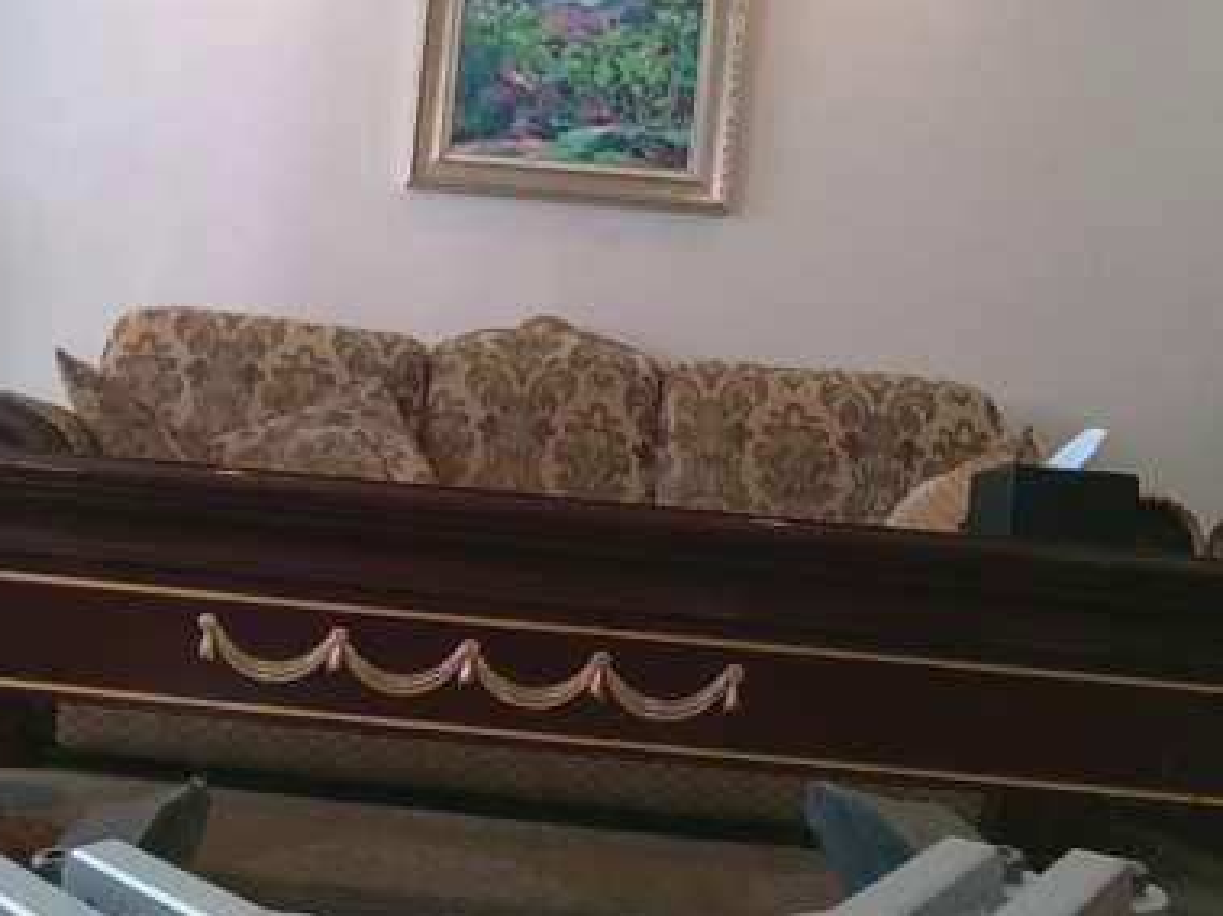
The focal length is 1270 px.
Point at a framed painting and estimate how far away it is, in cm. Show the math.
Location: (582, 66)
Opposite edges: (424, 58), (739, 84)
Size in pixels = √((739 - 424)² + (84 - 58)²) = 316 px
Physical size ≈ 79.4 cm
Distance from the camera = focal length × physical size / size in pixels = 1270 × 79.4 / 316 = 319.1 cm
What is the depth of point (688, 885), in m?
1.86
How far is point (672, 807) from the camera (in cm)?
220.3
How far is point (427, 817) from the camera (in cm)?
215.6
